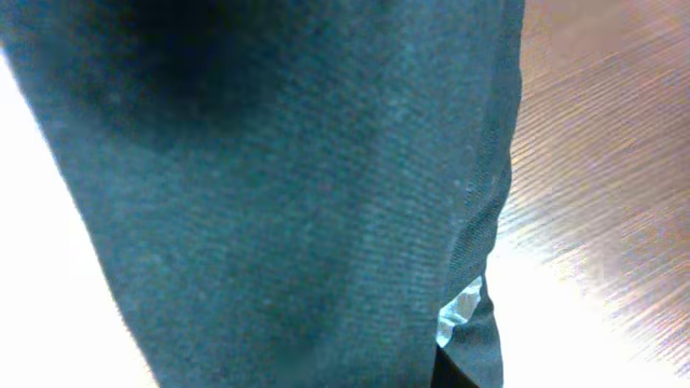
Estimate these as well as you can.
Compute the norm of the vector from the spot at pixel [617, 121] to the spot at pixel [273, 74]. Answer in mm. 225 mm
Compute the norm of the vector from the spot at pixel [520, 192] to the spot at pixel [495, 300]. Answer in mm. 62 mm
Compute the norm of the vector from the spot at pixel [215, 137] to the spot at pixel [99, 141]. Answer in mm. 14 mm
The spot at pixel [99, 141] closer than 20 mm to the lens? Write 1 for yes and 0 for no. 0
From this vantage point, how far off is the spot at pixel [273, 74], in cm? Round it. 5 cm
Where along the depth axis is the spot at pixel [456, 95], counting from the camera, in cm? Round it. 6 cm
